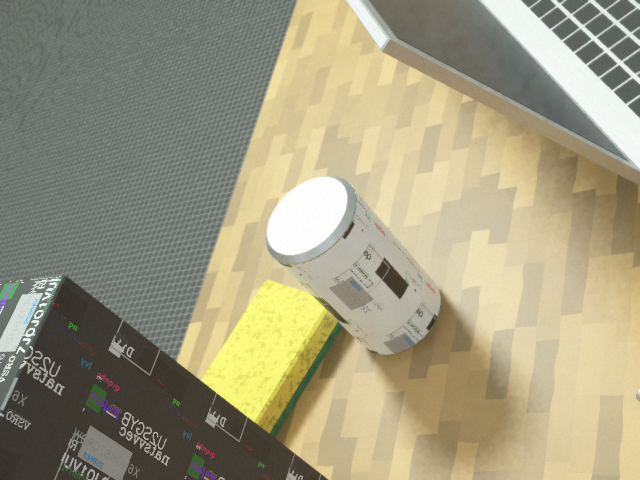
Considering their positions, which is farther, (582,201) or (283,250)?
(582,201)

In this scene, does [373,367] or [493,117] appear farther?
[493,117]

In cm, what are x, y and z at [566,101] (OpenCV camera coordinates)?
(16.6, -9.4, 68.2)

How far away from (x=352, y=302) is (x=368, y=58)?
1.086 ft

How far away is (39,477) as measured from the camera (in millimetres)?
354

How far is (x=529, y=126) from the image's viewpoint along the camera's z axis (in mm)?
588

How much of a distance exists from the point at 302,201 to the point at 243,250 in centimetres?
21.4

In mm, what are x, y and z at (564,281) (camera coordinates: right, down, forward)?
(155, 26, 641)

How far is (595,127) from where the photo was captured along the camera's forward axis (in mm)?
667

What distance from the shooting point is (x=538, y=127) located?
0.59m

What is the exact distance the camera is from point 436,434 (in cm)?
62.7

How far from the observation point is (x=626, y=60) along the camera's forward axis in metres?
0.70

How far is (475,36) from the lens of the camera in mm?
678

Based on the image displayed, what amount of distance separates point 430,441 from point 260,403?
0.13 meters

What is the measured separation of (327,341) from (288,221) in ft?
0.41

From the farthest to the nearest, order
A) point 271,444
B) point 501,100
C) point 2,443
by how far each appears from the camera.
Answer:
point 501,100 → point 271,444 → point 2,443

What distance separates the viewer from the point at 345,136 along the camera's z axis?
84.9 centimetres
